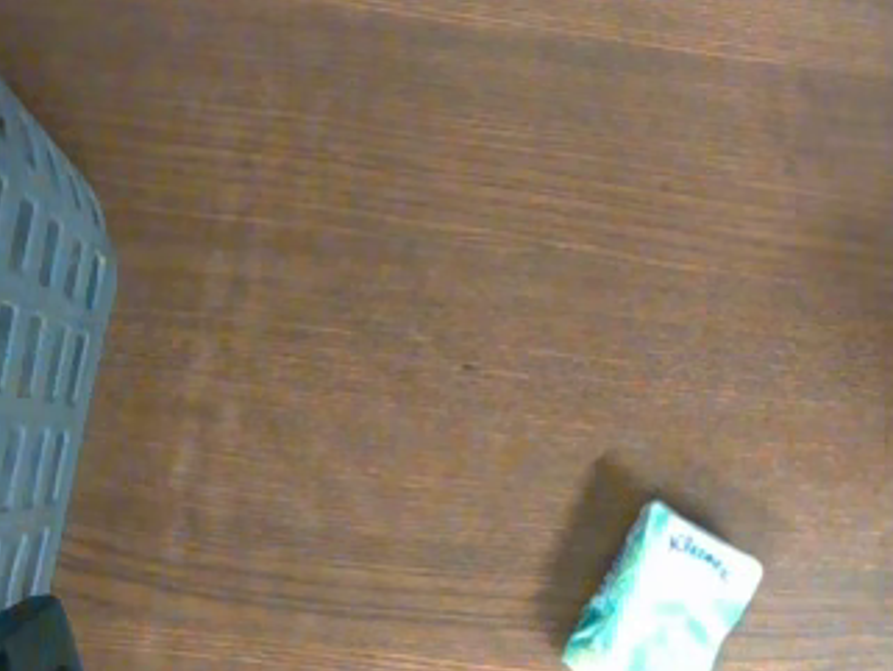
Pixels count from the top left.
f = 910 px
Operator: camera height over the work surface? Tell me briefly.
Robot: It's 397 millimetres up.
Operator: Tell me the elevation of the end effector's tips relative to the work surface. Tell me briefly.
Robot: The drop is 297 millimetres.
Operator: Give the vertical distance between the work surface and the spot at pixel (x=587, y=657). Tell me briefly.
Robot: It's 18 millimetres up.
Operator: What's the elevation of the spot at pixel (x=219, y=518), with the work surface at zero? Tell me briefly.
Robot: It's 0 millimetres up.
